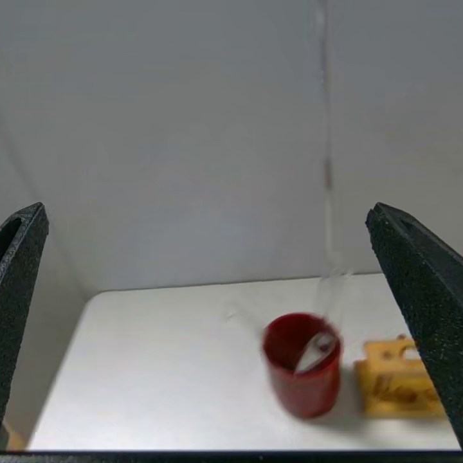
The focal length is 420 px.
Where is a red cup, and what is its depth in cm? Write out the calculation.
Location: (306, 390)
Opposite edges: (302, 313), (302, 417)
Size in pixels = 417 − 313 = 104 px
Real size ≈ 11.1 cm
Depth = focal length × real size / size in pixels = 420 × 11.1 / 104 = 44.8 cm
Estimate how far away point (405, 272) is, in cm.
10.5
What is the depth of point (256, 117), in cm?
47.9
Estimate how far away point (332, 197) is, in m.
0.532
